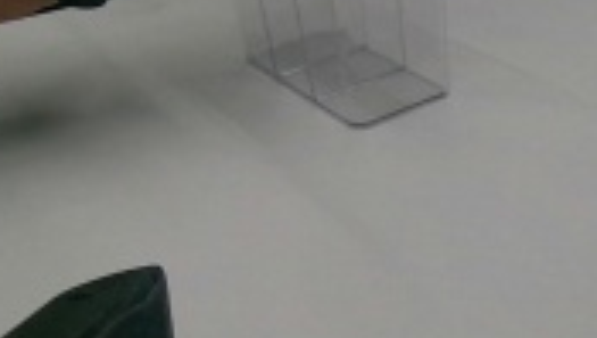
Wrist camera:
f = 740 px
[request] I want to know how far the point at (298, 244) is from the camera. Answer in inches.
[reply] 11.5
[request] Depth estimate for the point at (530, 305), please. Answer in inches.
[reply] 9.4
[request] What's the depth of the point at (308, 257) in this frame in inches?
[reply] 11.2
